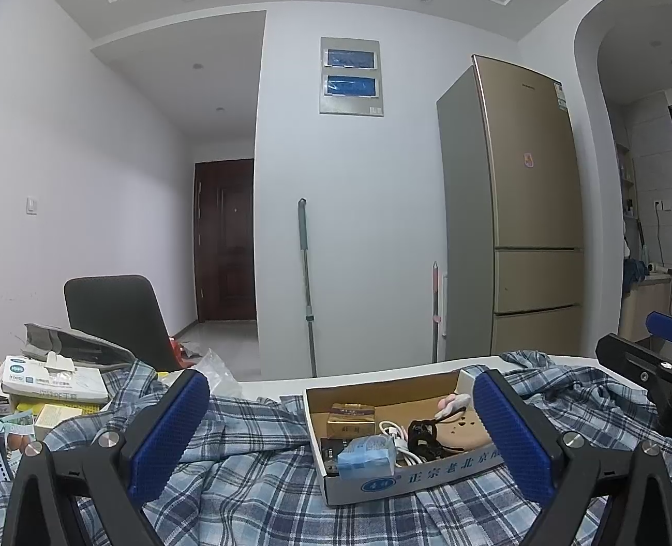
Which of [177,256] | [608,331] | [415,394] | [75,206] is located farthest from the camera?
[177,256]

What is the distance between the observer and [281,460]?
0.990ft

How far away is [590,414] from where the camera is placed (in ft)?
0.979

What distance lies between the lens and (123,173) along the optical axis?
213.3cm

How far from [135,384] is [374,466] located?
373 millimetres

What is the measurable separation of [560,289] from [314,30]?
1831mm

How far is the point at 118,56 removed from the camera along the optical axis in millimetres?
1490

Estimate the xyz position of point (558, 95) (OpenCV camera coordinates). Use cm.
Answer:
(104.9, -85.3, 105.2)

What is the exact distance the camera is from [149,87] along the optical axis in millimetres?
2123

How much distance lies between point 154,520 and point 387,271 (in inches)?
56.98

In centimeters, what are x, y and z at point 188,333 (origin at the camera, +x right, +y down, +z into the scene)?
(-180.3, 72.7, 354.2)

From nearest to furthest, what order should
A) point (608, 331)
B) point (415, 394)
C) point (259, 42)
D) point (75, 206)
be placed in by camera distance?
point (415, 394)
point (608, 331)
point (75, 206)
point (259, 42)

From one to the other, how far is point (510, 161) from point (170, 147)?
3424 mm

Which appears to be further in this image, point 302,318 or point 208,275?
point 208,275

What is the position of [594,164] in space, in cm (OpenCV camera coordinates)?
(135.8, -58.3, 118.9)

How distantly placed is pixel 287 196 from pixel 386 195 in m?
0.481

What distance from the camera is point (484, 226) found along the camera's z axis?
45.58 inches

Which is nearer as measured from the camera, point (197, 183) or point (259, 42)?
point (259, 42)

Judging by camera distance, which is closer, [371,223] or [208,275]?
[371,223]

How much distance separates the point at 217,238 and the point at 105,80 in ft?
8.703

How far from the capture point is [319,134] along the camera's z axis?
147.6 centimetres

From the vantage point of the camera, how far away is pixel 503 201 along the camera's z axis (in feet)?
3.484

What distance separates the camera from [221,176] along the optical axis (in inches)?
157.35
